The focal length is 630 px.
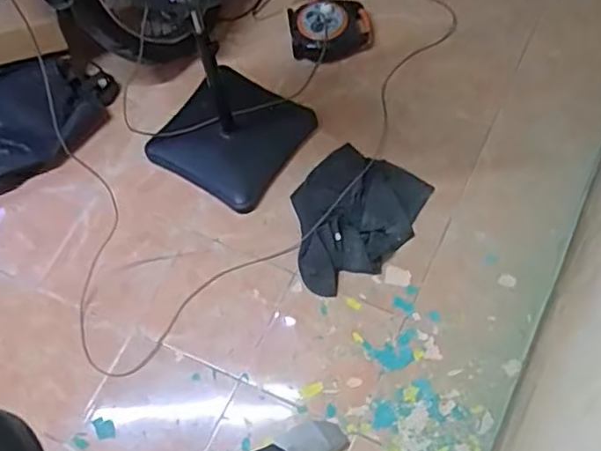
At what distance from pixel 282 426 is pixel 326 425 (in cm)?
10.3

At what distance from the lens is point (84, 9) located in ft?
5.519

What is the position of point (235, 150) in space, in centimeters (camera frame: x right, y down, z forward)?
(-17.3, -19.8, 172.5)

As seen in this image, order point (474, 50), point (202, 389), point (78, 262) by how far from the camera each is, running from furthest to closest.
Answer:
point (474, 50)
point (78, 262)
point (202, 389)

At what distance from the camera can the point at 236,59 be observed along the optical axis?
184.7 cm

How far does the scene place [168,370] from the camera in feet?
4.959

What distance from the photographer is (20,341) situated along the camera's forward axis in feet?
5.074

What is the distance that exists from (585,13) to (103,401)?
1.733 meters

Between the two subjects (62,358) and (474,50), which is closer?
(62,358)

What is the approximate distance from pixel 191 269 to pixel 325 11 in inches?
34.10

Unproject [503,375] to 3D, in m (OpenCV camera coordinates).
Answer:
(0.472, 0.348, 1.412)

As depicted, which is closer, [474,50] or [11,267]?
[11,267]

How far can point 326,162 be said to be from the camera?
173.0 cm

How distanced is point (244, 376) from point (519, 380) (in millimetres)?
639

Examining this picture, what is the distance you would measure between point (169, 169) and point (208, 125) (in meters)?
0.158

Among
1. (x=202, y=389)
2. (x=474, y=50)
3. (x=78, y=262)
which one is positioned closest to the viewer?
(x=202, y=389)

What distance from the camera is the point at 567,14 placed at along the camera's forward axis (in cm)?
190.1

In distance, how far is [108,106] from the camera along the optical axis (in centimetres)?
185.6

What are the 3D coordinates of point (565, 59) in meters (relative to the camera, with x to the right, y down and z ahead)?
(0.745, -0.463, 1.783)

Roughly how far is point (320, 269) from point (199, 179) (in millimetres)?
428

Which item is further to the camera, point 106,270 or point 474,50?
point 474,50

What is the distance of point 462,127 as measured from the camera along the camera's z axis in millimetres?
1758

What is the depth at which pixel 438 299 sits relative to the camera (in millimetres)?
1535
